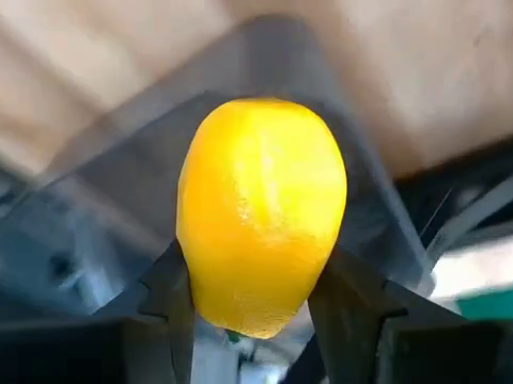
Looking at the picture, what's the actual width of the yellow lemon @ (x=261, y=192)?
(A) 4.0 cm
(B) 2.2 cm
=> (A) 4.0 cm
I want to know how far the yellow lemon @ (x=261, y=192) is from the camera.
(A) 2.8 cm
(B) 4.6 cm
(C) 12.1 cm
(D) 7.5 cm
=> (D) 7.5 cm
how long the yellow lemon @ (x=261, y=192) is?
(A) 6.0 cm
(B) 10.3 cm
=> (A) 6.0 cm
